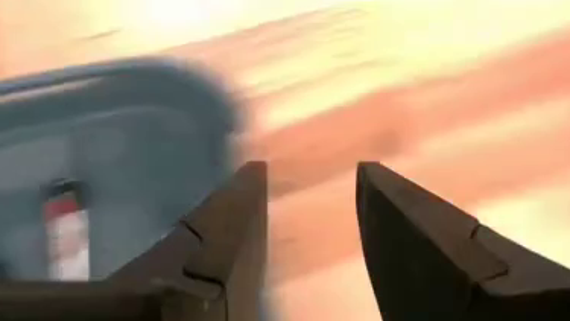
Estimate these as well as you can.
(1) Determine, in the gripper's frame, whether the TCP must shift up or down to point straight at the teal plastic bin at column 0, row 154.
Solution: Down.
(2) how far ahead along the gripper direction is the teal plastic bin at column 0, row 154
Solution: Roughly 10.5 centimeters.
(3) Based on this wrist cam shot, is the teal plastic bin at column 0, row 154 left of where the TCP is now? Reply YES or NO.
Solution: YES.
